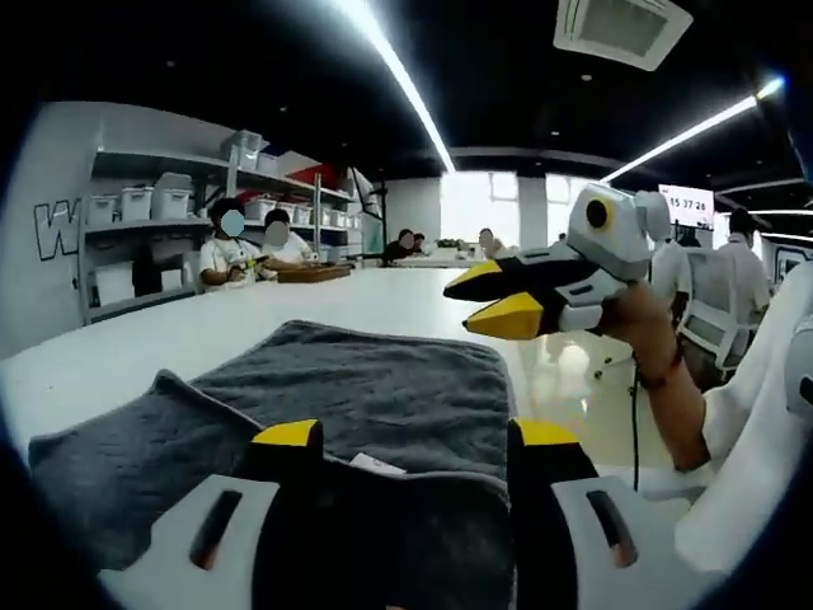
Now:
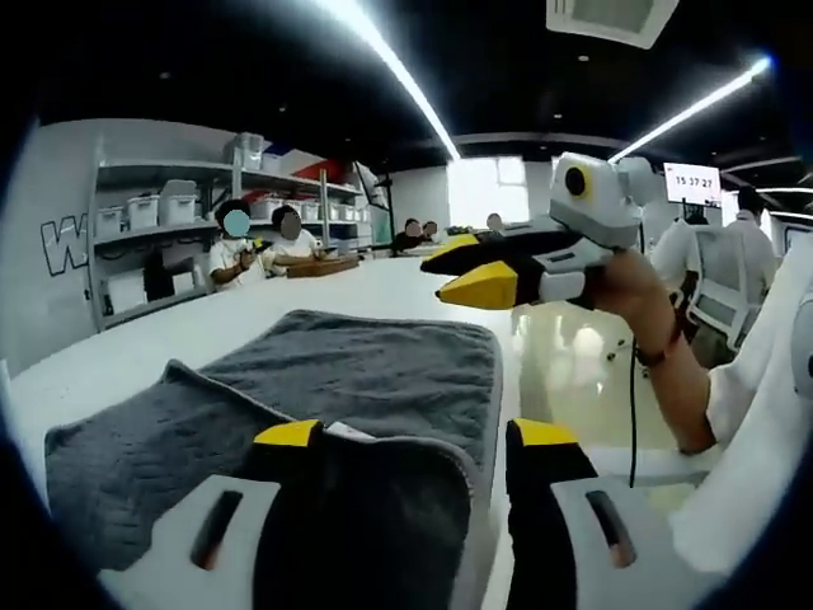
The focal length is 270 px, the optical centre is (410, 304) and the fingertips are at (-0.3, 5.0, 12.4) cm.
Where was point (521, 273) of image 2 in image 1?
[545, 306]
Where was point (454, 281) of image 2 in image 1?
[481, 311]
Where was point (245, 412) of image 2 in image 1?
[246, 436]
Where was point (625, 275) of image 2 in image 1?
[635, 305]
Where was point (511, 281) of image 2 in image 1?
[536, 314]
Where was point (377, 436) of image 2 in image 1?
[408, 470]
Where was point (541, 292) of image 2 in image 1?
[561, 324]
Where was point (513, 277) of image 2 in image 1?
[539, 310]
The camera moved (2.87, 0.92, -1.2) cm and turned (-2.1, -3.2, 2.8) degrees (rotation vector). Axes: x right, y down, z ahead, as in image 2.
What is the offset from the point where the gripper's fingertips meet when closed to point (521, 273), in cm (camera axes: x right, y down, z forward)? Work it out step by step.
Same point in image 1: (545, 306)
Lens distortion: too large to triangulate
Depth ≈ 15.3 cm
Right of the camera ≈ 6.7 cm
Down from the camera ≈ -1.9 cm
Offset = (right, down, depth) − fingertips = (6.7, -1.9, 15.3) − (-0.3, 5.0, 12.4) = (7.0, -6.9, 2.9) cm
Would the fingertips close on that exact spot? no
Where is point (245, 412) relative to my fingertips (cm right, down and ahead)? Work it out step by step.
Same point in image 1: (246, 436)
Lens distortion: too large to triangulate
Depth ≈ 17.3 cm
Right of the camera ≈ -13.2 cm
Down from the camera ≈ 8.6 cm
Offset = (right, down, depth) − fingertips = (-13.2, 8.6, 17.3) − (-0.3, 5.0, 12.4) = (-12.9, 3.6, 4.9) cm
Would the fingertips close on that exact spot? no
